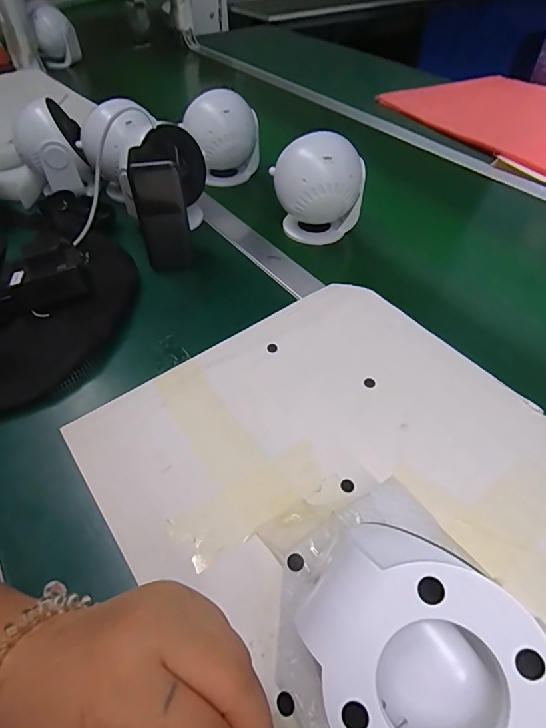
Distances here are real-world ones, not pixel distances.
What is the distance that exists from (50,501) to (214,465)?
13.0 centimetres

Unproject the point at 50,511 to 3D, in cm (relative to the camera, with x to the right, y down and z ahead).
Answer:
(-17.2, 11.4, 32.7)

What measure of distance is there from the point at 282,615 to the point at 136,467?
0.163 metres

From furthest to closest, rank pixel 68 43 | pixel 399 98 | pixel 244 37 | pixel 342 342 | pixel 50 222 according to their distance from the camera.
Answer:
pixel 244 37
pixel 68 43
pixel 399 98
pixel 50 222
pixel 342 342

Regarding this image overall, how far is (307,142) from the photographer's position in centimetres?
49.0

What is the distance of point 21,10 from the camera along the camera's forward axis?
1030 mm

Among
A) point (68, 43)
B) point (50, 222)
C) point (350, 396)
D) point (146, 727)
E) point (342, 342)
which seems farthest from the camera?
point (68, 43)

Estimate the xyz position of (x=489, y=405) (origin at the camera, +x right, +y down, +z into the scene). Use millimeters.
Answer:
(195, 37, 385)

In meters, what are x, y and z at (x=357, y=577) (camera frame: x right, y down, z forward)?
(0.035, 0.089, 0.179)

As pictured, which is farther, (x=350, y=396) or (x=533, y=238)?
(x=533, y=238)

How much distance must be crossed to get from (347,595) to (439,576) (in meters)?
0.038

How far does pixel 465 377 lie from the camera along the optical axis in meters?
0.406

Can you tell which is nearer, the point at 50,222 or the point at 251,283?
the point at 251,283

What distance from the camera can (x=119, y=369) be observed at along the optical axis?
0.409 meters

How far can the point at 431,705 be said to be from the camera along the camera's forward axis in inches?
6.88

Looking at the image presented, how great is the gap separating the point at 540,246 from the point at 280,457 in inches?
43.12

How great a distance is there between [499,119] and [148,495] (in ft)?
3.213

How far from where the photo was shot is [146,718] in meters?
0.139

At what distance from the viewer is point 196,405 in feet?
1.263

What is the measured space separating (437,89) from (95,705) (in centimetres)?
117.1

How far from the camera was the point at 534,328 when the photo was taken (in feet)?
3.842

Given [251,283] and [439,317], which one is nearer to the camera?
[251,283]

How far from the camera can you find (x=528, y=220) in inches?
43.79
